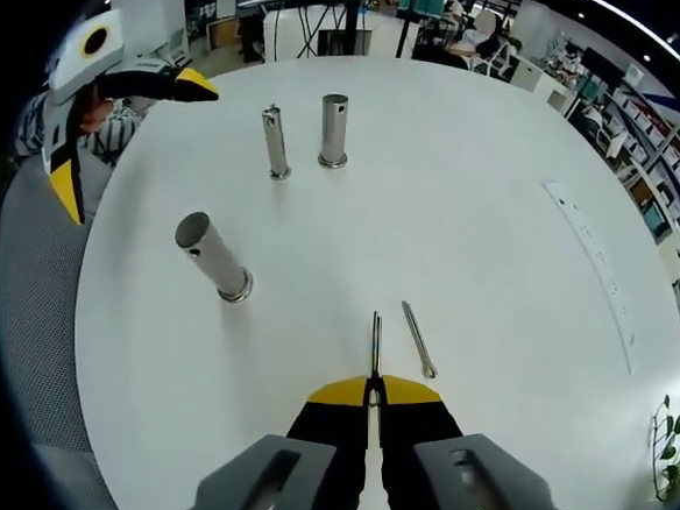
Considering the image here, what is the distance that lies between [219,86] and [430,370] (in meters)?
0.51

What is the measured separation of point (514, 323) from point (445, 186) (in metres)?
0.14

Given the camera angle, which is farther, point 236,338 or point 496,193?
point 496,193

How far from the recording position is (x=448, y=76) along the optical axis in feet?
1.36

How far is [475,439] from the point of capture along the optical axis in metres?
0.05

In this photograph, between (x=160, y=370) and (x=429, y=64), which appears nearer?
(x=160, y=370)

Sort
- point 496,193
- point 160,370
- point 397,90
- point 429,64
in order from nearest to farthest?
point 160,370, point 496,193, point 397,90, point 429,64

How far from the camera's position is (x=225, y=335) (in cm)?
14.0

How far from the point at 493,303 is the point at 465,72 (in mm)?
647

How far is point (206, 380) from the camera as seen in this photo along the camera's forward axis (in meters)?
0.12

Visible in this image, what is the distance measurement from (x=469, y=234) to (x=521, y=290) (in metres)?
0.07

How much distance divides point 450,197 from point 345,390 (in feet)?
0.61

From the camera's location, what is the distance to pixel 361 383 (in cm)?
9.8

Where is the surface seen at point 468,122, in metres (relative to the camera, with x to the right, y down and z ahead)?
(0.184, -0.200, 0.292)

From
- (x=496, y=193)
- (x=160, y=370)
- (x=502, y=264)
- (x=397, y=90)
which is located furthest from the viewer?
(x=397, y=90)

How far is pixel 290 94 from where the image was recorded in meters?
0.29

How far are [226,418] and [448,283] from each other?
17.5 centimetres

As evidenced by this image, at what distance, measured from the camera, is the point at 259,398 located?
4.81 inches

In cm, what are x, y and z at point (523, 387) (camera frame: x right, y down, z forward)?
(13.3, 9.6, 12.4)

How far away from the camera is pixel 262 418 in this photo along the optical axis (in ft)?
0.38

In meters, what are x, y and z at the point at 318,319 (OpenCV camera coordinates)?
(-0.014, 0.040, 0.149)

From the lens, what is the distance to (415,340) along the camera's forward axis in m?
0.14

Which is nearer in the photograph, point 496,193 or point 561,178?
point 496,193
